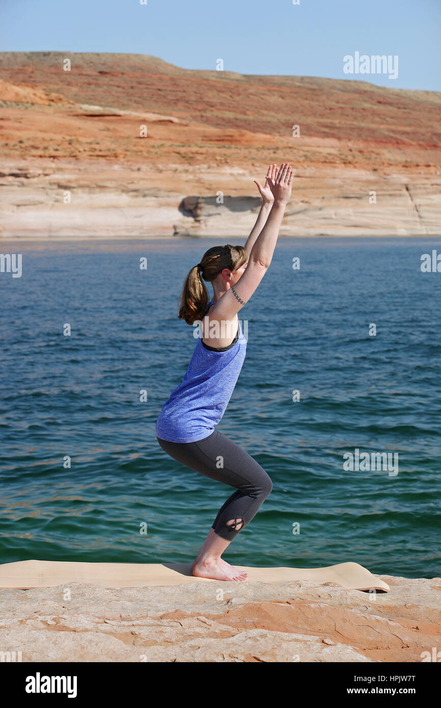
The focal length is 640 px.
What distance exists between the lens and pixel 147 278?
29.4 m

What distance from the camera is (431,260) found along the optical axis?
3806 cm

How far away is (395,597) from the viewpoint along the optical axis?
12.9 feet

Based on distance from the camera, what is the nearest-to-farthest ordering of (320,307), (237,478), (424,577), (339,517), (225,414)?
(237,478)
(424,577)
(339,517)
(225,414)
(320,307)

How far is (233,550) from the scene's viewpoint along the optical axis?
618 centimetres

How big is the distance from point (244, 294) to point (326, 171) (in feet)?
207

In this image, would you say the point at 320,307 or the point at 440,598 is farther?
the point at 320,307

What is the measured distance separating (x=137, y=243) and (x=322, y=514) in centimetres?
4417

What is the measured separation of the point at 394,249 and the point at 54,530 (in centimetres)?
4231

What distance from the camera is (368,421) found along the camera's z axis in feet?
32.4

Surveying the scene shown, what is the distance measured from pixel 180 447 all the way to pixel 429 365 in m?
10.8

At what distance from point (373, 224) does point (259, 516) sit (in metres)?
55.9

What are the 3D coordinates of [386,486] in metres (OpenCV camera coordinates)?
(1.98, 1.58, 7.62)

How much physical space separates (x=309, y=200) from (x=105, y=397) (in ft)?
160

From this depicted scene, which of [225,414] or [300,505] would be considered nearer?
[300,505]

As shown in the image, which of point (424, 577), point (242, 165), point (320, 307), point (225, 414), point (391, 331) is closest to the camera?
point (424, 577)

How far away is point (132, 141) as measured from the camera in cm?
6425

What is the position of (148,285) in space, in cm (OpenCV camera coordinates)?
(-308, -294, 2745)

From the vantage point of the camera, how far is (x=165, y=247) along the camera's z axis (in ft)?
148

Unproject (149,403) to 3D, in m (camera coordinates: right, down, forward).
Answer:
(-1.20, 0.85, 10.91)

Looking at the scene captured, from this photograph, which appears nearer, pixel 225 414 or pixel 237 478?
pixel 237 478

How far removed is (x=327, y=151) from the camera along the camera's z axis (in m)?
78.4

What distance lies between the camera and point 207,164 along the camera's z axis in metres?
60.0
